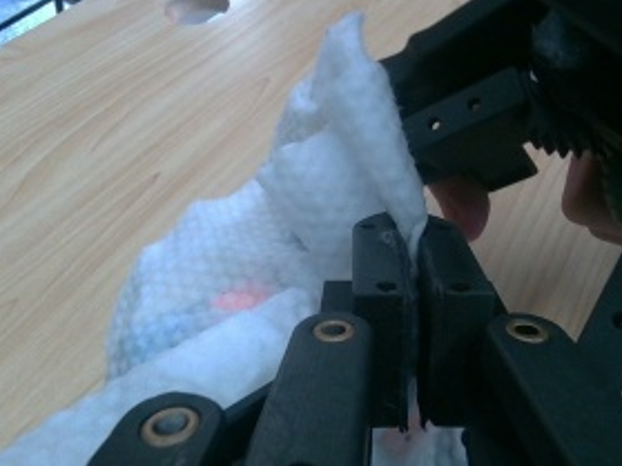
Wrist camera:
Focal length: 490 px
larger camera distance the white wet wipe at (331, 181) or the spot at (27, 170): spot at (27, 170)
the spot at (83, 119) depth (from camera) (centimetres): 31.1
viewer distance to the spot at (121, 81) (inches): 13.0
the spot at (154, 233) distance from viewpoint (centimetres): 25.2
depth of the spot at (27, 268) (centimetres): 24.7
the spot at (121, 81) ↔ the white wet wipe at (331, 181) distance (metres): 0.272
